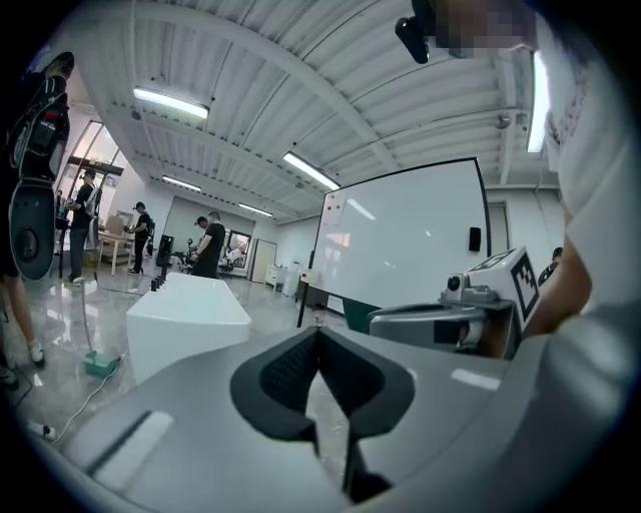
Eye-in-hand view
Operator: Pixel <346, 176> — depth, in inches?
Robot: 107.0
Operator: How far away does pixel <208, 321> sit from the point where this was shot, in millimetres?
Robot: 725
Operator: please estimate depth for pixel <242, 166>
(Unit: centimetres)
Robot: 282.7
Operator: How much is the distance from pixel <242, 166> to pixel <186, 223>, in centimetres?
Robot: 322.5
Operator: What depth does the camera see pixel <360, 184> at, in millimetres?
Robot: 1057
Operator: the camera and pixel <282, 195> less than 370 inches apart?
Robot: yes
